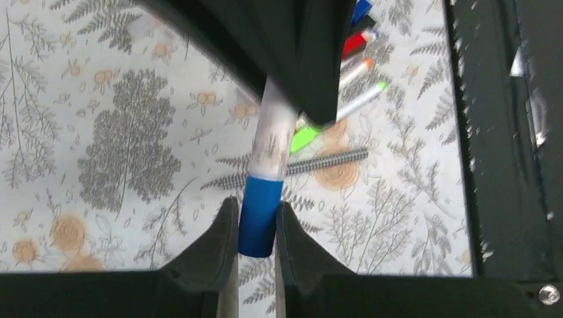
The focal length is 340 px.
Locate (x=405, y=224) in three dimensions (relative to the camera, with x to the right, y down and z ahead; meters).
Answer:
(0.108, 0.057, 0.303)

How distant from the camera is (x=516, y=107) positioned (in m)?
0.33

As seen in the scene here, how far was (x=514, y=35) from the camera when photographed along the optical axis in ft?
1.09

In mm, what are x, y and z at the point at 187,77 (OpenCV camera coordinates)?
(-86, -74, 309)

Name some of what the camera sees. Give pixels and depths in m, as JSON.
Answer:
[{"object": "blue cap", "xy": [259, 206], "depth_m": 0.129}]

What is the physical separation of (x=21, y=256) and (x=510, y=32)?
1.598 ft

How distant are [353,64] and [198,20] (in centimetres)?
23.7

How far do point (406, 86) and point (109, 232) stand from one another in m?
0.30

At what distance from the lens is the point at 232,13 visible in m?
0.09

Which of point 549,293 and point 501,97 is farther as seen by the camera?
point 501,97

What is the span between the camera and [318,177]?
304mm

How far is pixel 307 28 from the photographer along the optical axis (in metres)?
0.11

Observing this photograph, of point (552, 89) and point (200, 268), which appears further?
point (552, 89)

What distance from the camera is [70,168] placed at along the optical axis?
29.0cm

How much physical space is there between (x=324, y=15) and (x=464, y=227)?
262 millimetres

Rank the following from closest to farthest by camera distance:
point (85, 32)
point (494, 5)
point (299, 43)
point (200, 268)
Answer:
1. point (200, 268)
2. point (299, 43)
3. point (85, 32)
4. point (494, 5)

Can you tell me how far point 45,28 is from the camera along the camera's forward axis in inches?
12.07

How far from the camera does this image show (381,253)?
298 mm
